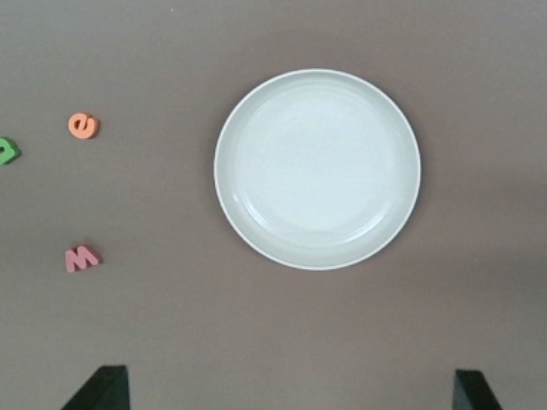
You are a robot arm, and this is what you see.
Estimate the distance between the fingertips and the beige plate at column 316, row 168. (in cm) Approx. 39.3 cm
